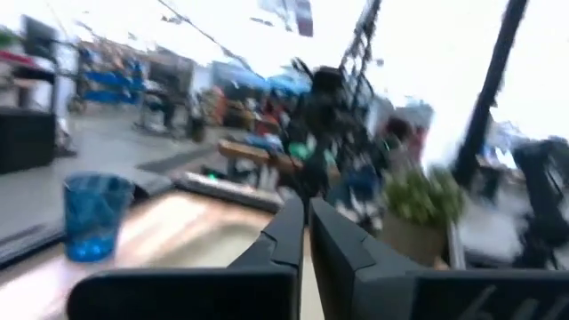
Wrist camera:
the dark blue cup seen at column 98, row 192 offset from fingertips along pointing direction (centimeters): 26
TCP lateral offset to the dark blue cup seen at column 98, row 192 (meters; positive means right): -0.27
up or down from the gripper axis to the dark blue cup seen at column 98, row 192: down
